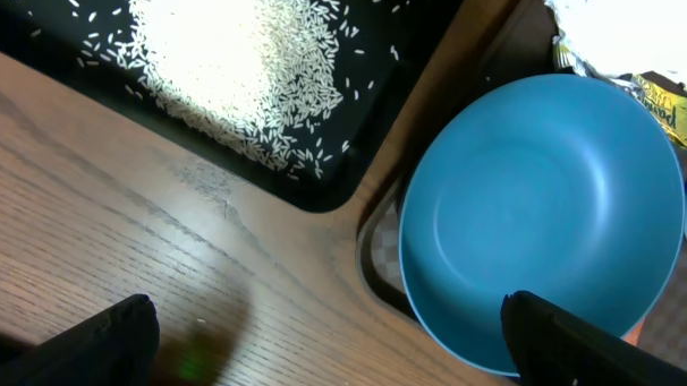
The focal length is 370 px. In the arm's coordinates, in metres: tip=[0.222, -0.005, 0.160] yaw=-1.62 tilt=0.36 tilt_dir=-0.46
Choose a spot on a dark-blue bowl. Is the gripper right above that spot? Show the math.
Dark-blue bowl: at (544, 208)
Spot straight below the gripper: (291, 205)
Error right in the image ≈ 0.198 m
Error up in the image ≈ -0.008 m
Image right, in the arm's axes = (cos(yaw), sin(yaw)) = (cos(-1.62), sin(-1.62)) = (-0.049, -0.999)
Image up, in the arm's axes = (-sin(yaw), cos(yaw)) = (0.999, -0.049)
Move = error right × image right + error up × image up = 0.198 × (-0.049, -0.999) + (-0.008) × (0.999, -0.049) = (-0.018, -0.197) m
Target = tip + move = (0.222, -0.005) + (-0.018, -0.197) = (0.204, -0.202) m
Length of the move = √((-0.018)² + (-0.197)²) = 0.198 m
Lined up (within 0.02 m)? 0.198 ≥ 0.02, so no
